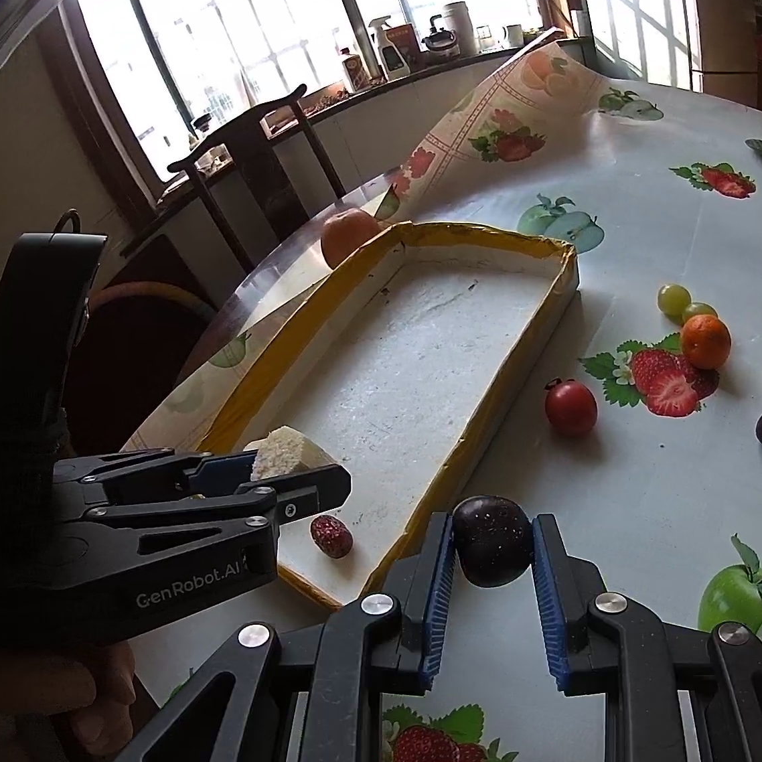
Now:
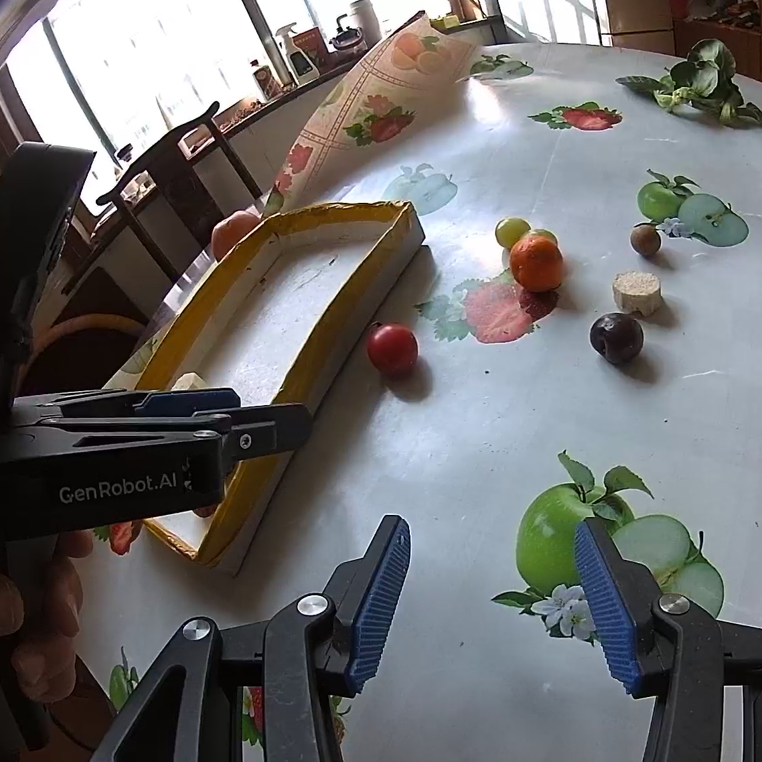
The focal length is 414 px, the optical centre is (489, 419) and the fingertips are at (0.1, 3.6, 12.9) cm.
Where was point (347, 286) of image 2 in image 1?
[527, 333]
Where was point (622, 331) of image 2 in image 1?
out of view
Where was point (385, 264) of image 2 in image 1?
[552, 310]
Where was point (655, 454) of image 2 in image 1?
out of view
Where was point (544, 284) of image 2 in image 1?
[710, 364]
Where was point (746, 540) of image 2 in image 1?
out of view
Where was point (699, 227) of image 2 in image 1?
out of view
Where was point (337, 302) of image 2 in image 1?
[518, 349]
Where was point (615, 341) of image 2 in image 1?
out of view
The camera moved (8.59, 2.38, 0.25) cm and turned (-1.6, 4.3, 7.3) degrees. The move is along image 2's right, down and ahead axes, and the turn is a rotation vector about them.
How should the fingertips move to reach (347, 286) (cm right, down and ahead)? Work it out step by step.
Match in image 1: (527, 333)
Lens distortion: too large to triangulate
Depth by eye ~ 24.1 cm
Right of the camera ~ -9.0 cm
Down from the camera ~ -8.5 cm
From the fingertips = (right, down, depth) - fingertips = (-9.0, -8.5, 24.1) - (0.1, 3.6, 12.9) = (-9.1, -12.1, 11.2) cm
Would the fingertips close on that exact spot? no
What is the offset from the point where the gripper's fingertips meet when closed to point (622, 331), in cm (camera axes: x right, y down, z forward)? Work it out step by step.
Match in image 1: out of view, so can't triangulate
Depth by eye ~ 20.1 cm
Right of the camera ~ 6.8 cm
Down from the camera ~ -4.6 cm
From the fingertips = (right, down, depth) - fingertips = (6.8, -4.6, 20.1) - (0.1, 3.6, 12.9) = (6.7, -8.2, 7.2) cm
Would the fingertips close on that exact spot? no
